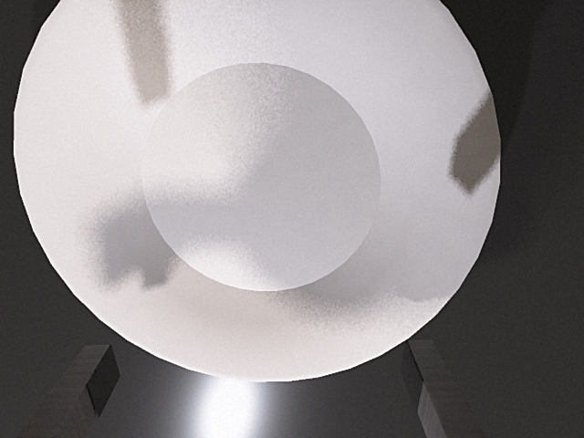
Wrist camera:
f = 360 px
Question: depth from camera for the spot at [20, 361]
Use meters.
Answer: 0.193m

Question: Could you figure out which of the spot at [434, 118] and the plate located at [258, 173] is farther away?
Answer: the plate located at [258, 173]

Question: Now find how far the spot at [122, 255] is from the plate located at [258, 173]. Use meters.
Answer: 0.067m

